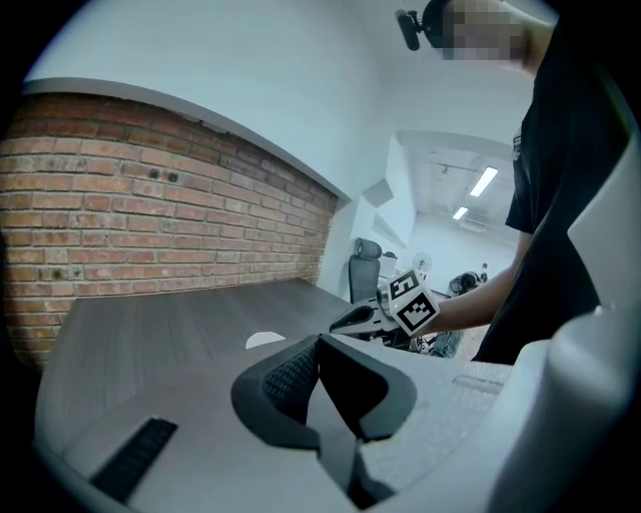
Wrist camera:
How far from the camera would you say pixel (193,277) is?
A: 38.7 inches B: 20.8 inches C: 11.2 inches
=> B
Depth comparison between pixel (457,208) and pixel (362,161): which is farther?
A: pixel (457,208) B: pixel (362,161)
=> A
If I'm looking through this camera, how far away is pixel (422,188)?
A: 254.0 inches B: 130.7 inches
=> B
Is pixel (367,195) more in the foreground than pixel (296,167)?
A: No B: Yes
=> A
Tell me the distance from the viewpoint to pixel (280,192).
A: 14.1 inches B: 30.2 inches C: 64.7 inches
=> B
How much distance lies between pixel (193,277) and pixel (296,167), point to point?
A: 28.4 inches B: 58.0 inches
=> A
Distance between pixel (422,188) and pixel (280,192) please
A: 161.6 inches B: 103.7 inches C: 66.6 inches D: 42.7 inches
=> A
